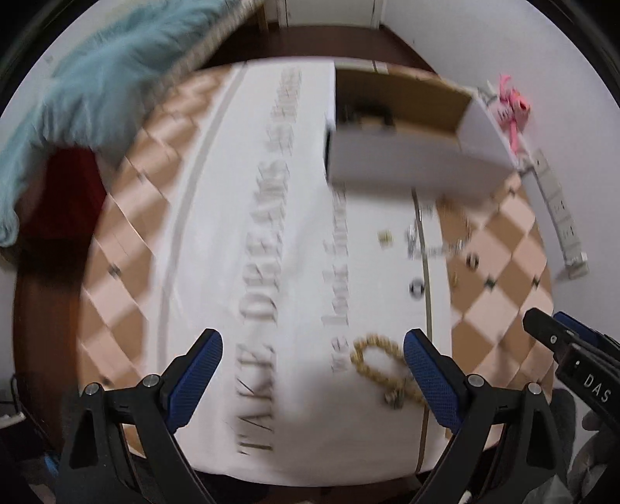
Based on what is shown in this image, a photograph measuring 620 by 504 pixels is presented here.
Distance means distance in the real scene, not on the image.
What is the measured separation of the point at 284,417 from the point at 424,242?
0.609 feet

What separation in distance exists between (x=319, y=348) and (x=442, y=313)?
10.6cm

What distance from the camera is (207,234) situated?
0.196 m

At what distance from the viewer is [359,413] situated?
15.3 centimetres

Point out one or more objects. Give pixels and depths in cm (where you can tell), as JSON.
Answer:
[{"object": "open cardboard box", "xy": [407, 163], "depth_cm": 17.3}, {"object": "gold bead bracelet", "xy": [382, 366]}, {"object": "dark ring", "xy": [417, 289]}, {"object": "worktop", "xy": [217, 240], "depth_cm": 19.4}, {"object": "teal duvet", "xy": [97, 85]}]

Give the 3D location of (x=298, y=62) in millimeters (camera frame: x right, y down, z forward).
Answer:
(-23, -343, 296)

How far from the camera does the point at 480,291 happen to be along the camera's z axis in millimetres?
180

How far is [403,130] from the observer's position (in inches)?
9.28

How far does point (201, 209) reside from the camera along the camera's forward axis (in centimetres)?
20.4

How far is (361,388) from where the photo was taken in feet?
0.521

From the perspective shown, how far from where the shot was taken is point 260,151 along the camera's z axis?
22.5 cm

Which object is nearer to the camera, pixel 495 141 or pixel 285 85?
pixel 495 141

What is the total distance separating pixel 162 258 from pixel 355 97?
0.264m

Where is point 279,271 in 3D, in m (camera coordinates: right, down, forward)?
(-0.026, 0.006, 0.186)

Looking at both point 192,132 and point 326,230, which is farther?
point 192,132

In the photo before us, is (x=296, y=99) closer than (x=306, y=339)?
No

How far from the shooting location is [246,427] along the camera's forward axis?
0.148 m

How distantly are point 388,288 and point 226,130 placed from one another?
0.817 ft
